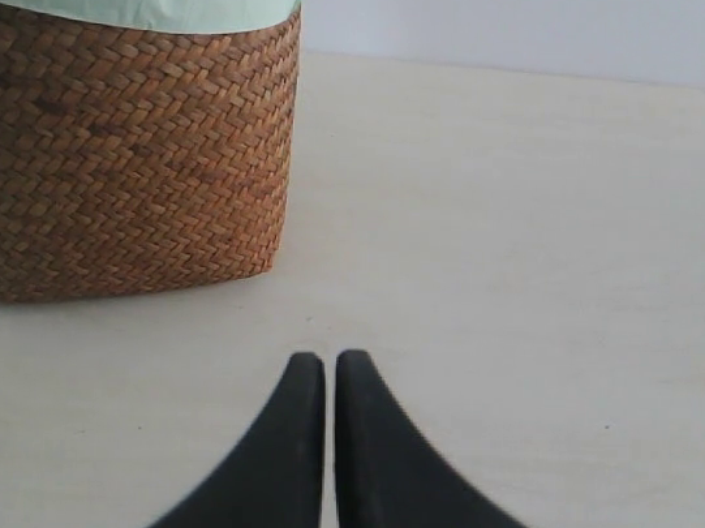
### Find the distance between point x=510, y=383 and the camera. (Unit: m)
Approximately 0.340 m

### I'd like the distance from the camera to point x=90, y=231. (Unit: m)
Approximately 0.299 m

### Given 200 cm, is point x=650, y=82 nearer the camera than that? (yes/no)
Yes

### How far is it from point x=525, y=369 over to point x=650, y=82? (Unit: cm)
Approximately 45.9 cm

